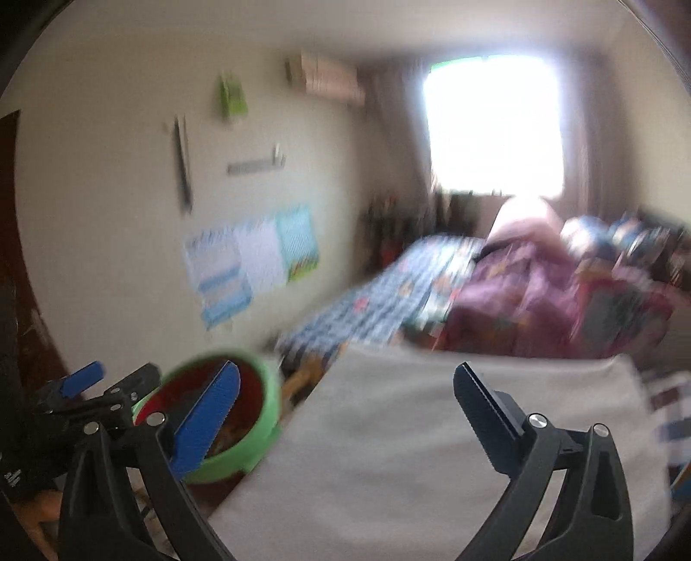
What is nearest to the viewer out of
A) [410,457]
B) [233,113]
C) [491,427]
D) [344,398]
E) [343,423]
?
[491,427]

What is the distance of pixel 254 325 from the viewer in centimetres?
186.8

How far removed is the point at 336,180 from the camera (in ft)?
8.065

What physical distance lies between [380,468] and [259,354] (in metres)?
1.837

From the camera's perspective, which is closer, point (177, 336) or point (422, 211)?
point (177, 336)

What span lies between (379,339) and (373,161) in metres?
2.515

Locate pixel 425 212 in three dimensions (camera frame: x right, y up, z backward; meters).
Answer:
(0.853, 0.848, -2.682)

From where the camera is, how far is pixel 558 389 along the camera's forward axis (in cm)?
27.0

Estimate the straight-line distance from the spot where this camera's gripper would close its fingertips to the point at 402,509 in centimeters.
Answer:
19.6

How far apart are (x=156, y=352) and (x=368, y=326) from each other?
1242 mm

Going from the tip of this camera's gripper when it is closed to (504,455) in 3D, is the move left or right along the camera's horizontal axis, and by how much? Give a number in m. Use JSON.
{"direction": "right", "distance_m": 0.049}

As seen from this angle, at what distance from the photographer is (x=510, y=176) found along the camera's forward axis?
2.139 m

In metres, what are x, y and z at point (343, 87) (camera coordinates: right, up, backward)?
(-0.024, 1.924, -1.970)

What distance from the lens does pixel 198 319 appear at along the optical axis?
149.1 cm

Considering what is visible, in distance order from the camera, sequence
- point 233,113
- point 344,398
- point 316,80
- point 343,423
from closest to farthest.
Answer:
point 343,423, point 344,398, point 233,113, point 316,80

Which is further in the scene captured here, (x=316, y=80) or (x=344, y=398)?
(x=316, y=80)

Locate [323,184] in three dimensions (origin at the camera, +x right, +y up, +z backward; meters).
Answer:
(-0.206, 0.989, -2.305)

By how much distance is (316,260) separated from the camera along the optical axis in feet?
7.757

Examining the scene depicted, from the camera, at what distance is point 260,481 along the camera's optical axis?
0.235 meters

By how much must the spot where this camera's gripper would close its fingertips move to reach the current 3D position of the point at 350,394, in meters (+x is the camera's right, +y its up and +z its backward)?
(0.006, -0.110, -0.229)

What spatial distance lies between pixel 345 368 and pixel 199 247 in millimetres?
1426

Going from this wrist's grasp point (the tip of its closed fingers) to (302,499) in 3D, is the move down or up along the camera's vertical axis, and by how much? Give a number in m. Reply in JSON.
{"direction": "down", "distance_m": 0.182}

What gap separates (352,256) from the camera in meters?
2.800

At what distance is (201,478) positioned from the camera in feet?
0.668

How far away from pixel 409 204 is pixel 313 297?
1560 mm

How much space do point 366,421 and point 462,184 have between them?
9.208 feet

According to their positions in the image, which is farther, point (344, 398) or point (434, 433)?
point (344, 398)
